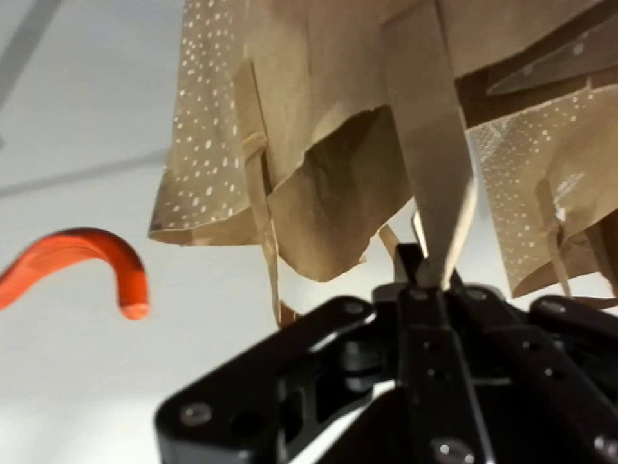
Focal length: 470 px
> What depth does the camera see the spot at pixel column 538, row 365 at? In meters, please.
0.089 m
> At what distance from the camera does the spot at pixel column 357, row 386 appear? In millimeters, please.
123 mm
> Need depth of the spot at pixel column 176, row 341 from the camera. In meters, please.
0.558 m
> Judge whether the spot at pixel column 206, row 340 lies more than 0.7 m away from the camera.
no
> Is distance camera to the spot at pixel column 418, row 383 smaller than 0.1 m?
yes
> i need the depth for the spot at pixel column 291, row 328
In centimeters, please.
11.3 cm
